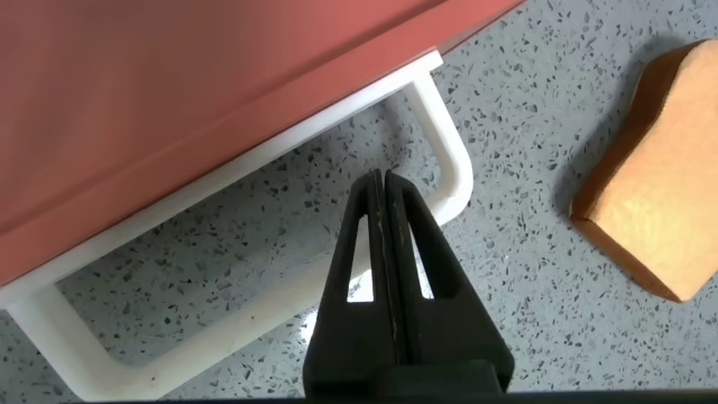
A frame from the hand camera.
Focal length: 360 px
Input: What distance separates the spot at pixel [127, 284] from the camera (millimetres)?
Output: The spot at pixel [127, 284] sits about 150 mm away.
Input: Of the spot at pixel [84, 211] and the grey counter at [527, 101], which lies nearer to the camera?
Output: The spot at pixel [84, 211], by the look of it.
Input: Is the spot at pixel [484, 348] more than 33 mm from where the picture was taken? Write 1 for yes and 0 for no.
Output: 1
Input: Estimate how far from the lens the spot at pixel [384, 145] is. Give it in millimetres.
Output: Depth: 167 mm.
